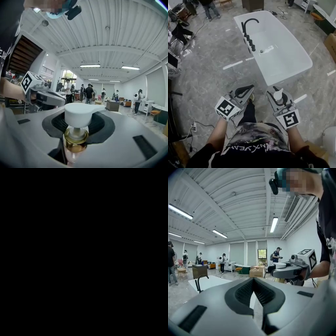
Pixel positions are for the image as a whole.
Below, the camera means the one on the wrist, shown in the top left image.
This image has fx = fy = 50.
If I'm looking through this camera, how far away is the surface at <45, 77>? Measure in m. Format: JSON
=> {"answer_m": 7.781}
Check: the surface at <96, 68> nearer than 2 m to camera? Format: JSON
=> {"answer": false}
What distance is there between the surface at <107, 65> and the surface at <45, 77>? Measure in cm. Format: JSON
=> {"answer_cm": 988.7}
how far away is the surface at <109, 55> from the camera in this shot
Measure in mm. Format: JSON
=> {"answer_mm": 2227}
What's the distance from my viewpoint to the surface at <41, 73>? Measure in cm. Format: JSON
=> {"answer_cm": 663.7}
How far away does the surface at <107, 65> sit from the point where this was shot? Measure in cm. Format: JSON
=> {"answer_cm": 321.6}
